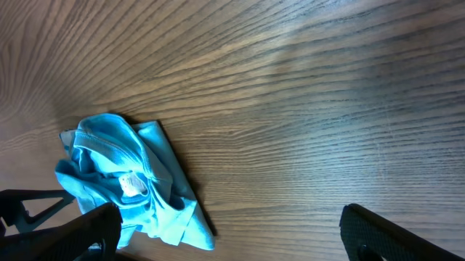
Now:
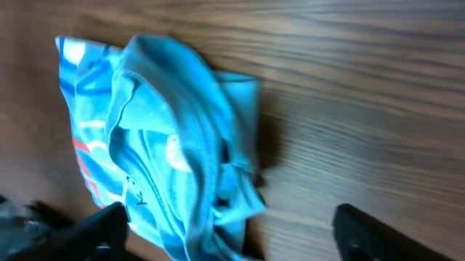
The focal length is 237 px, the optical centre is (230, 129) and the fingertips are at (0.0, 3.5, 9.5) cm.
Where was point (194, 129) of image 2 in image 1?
[127, 164]
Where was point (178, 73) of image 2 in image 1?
[112, 133]
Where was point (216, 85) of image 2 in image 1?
[134, 133]
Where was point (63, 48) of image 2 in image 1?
[61, 139]
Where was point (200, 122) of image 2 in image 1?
[130, 159]
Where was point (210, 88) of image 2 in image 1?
[132, 136]
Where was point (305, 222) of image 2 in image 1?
[240, 207]
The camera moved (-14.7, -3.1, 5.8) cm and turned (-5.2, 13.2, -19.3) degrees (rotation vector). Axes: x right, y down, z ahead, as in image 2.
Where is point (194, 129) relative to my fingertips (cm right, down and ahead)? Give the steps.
Match in image 1: (127, 164)
Lens distortion: small
Without the rotation = (127, 164) rotated by (5.2, -13.2, 19.3) degrees = (52, 95)
Parallax in x = 52 - 194 = -142 px
Pixels from centre = 52 - 230 = -178 px
Depth = (focal length · move right - pixels from centre · move ahead) / parallax = (237 · (-14.7) - (-178) · 5.8) / (-142) = (-3483.9 - (-1032.4)) / (-142) = -2451.5 / (-142) = 17.3 cm
Right of the camera = (x - centre x) · depth / focal length = (194 - 230) · 17.3 / 237 = -2.6 cm
Down from the camera = (y - centre y) · depth / focal length = (129 - 129) · 17.3 / 237 = 0.0 cm
From the fingertips = (right, down, depth) - fingertips = (-2.6, 0.0, 17.3) - (0.0, 3.5, 9.5) = (-2.6, -3.5, 7.8) cm
If I closed now, would that point be between the fingertips? no
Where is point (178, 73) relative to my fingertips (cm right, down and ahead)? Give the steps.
Match in image 1: (112, 133)
Lens distortion: small
Without the rotation = (112, 133) rotated by (5.2, -13.2, 19.3) degrees = (43, 54)
Parallax in x = 43 - 178 = -135 px
Pixels from centre = 43 - 230 = -187 px
Depth = (focal length · move right - pixels from centre · move ahead) / parallax = (237 · (-14.7) - (-187) · 5.8) / (-135) = (-3483.9 - (-1084.6)) / (-135) = -2399.3 / (-135) = 17.8 cm
Right of the camera = (x - centre x) · depth / focal length = (178 - 230) · 17.8 / 237 = -3.9 cm
Down from the camera = (y - centre y) · depth / focal length = (73 - 129) · 17.8 / 237 = -4.2 cm
From the fingertips = (right, down, depth) - fingertips = (-3.9, -4.2, 17.8) - (0.0, 3.5, 9.5) = (-3.9, -7.7, 8.3) cm
If I closed now, would that point be between the fingertips? no
